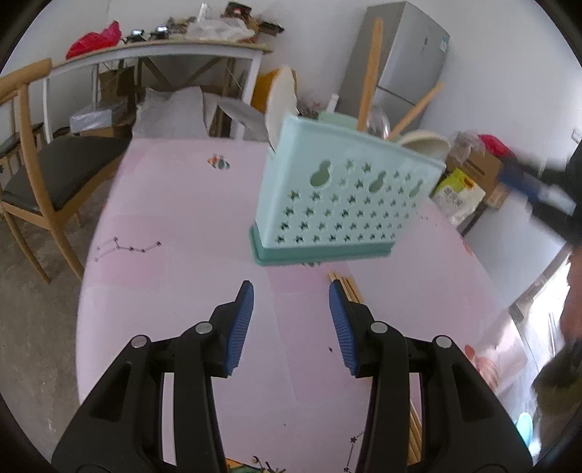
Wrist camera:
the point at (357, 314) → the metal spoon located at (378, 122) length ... 20.3 cm.
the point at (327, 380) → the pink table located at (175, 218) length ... 22.3 cm.
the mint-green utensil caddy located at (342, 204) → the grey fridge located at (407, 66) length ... 188.3 cm.
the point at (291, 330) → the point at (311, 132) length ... 15.2 cm.
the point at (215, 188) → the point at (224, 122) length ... 139.3 cm.
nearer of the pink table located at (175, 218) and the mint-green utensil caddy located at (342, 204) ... The mint-green utensil caddy.
